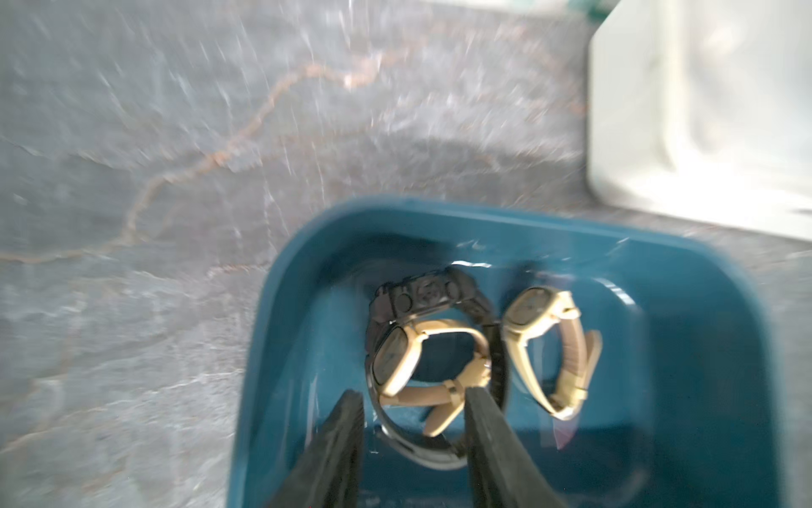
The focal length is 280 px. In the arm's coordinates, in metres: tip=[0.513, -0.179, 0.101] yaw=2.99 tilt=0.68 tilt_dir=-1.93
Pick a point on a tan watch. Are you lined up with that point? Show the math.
Tan watch: at (395, 360)
Spot straight below the gripper: (395, 373)
Gap right in the image ≈ 0.000 m
Gap up in the image ≈ 0.006 m
Image right, in the arm's axes = (cos(yaw), sin(yaw)) = (cos(2.99), sin(2.99)) = (-0.989, 0.151)
Image up, in the arm's axes = (-sin(yaw), cos(yaw)) = (-0.151, -0.989)
Move = gap right · image right + gap up · image up = 0.000 · (-0.989, 0.151) + 0.006 · (-0.151, -0.989) = (-0.001, -0.006) m
Goal = tip + move = (0.513, -0.179) + (-0.001, -0.006) = (0.512, -0.185) m
Length of the move = √((-0.001)² + (-0.006)²) = 0.006 m
Lined up (within 0.02 m)? 0.006 < 0.02, so yes
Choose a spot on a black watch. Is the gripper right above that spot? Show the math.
Black watch: at (426, 294)
Spot straight below the gripper: (395, 373)
Gap right in the image ≈ 0.013 m
Gap up in the image ≈ 0.036 m
Image right, in the arm's axes = (cos(yaw), sin(yaw)) = (cos(2.99), sin(2.99)) = (-0.989, 0.151)
Image up, in the arm's axes = (-sin(yaw), cos(yaw)) = (-0.151, -0.989)
Move = gap right · image right + gap up · image up = 0.013 · (-0.989, 0.151) + 0.036 · (-0.151, -0.989) = (-0.018, -0.034) m
Goal = tip + move = (0.513, -0.179) + (-0.018, -0.034) = (0.495, -0.213) m
Length of the move = √((-0.018)² + (-0.034)²) = 0.038 m
Lined up (within 0.02 m)? 0.038 ≥ 0.02, so no
